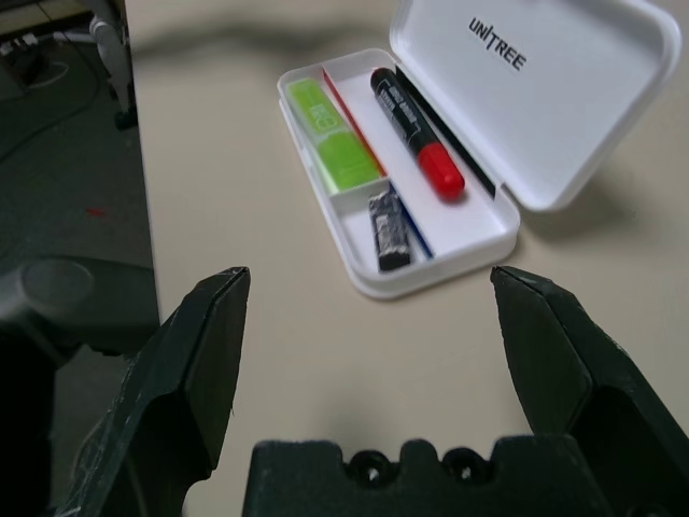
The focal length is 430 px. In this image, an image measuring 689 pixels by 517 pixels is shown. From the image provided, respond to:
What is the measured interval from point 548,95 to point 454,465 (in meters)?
0.190

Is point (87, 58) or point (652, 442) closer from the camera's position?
point (652, 442)

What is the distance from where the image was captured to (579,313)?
9.1 cm

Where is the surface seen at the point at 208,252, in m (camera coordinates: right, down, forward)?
(-0.070, -0.003, 0.232)

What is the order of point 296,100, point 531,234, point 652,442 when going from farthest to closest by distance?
point 296,100
point 531,234
point 652,442

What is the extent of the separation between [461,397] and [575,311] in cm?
8.9

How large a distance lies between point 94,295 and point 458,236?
1.186 feet

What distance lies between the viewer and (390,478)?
60 mm

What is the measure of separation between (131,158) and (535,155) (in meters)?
1.539

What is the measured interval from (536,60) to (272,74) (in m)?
0.203

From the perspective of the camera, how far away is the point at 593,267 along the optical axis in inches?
7.68

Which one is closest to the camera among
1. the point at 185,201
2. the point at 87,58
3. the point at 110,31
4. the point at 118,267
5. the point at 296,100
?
the point at 185,201

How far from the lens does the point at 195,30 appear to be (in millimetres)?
398

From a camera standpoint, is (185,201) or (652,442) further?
(185,201)

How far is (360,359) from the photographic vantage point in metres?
0.184

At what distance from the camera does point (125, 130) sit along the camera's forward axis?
62.39 inches

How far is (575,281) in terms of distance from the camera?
0.192 meters

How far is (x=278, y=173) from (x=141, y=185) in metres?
1.284

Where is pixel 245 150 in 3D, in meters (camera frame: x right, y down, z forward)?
(-0.061, -0.072, 0.283)

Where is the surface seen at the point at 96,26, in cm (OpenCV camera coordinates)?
(-76.7, -73.9, 134.3)

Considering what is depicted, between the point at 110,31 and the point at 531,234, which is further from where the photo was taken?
the point at 110,31

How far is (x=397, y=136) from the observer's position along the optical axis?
26.6 centimetres

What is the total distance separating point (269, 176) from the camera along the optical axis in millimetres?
264
